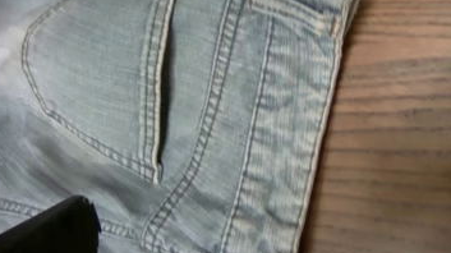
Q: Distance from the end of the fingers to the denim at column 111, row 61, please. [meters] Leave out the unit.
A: 0.232
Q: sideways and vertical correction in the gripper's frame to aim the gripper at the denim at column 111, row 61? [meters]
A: left 0.124, then down 0.044
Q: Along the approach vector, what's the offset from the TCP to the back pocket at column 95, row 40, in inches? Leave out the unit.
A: 8.1
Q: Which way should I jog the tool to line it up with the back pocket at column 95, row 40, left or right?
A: left
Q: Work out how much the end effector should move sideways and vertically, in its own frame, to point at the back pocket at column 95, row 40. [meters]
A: left 0.141, then down 0.034
